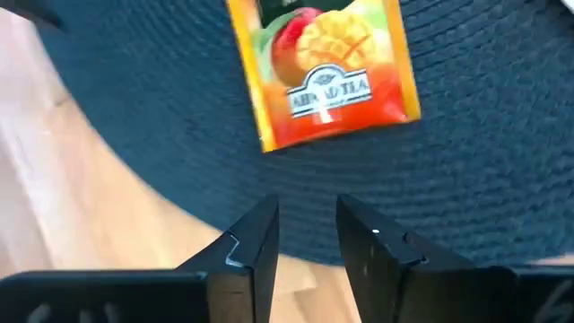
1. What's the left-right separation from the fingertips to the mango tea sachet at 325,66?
Right by 5 mm
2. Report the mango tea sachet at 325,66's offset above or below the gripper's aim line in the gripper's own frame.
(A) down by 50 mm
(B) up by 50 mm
B
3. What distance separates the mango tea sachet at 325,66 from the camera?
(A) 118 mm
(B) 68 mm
A
